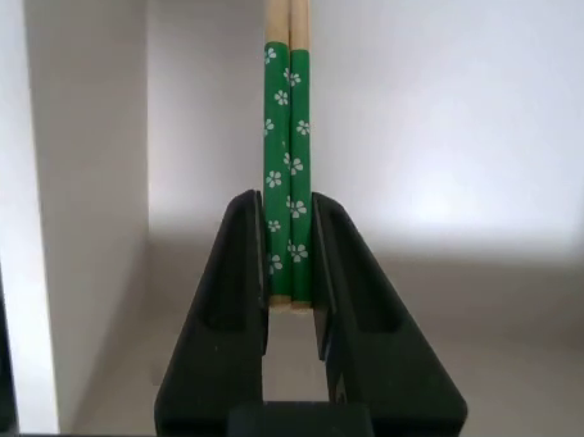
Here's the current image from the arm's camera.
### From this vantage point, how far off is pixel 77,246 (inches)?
7.6 in

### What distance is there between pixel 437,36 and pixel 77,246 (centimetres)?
24.5 cm

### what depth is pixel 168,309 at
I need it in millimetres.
307 mm

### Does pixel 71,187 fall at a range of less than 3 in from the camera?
No

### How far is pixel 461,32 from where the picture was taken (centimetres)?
27.0 cm

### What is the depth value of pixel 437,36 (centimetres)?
27.1 cm

